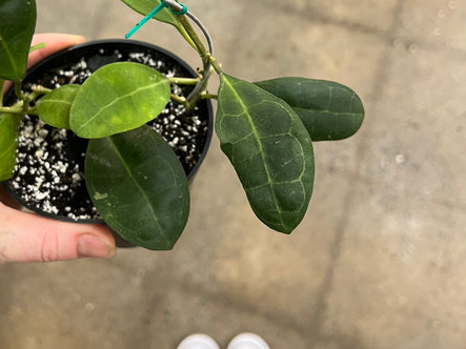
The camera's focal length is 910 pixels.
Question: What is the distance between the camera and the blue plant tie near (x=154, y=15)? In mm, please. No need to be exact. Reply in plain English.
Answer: 529 mm or so.

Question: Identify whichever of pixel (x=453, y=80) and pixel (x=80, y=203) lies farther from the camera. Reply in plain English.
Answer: Pixel (x=453, y=80) is more distant.

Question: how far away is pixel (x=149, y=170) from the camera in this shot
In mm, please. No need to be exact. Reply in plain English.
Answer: The depth is 543 mm.

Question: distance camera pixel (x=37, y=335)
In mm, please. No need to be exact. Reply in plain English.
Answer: Approximately 802 mm.

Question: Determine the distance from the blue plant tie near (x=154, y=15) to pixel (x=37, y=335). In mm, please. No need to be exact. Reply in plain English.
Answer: Close to 392 mm.

